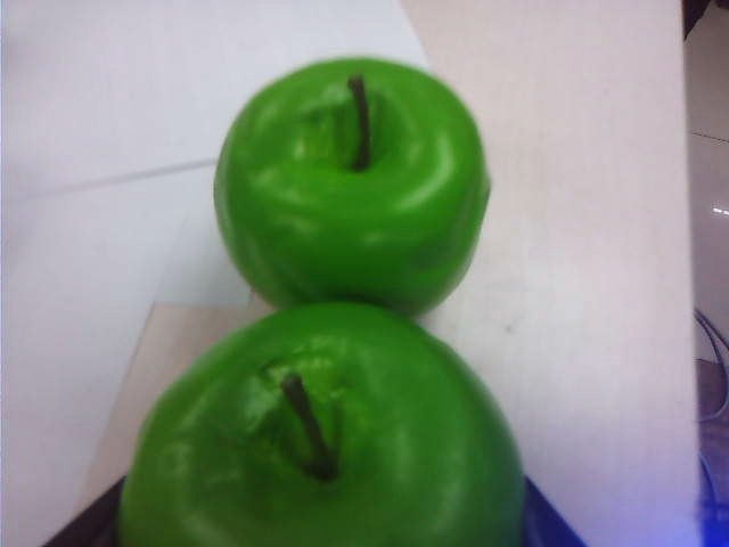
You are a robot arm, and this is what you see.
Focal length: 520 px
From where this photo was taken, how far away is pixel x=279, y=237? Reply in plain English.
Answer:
12.9cm.
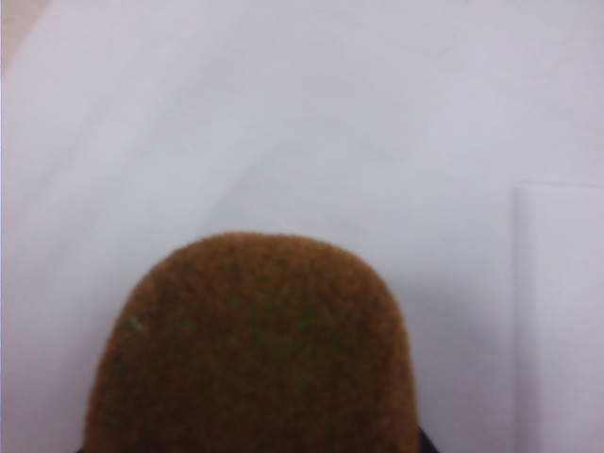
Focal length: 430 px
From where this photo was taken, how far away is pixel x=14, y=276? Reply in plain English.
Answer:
13.9cm.
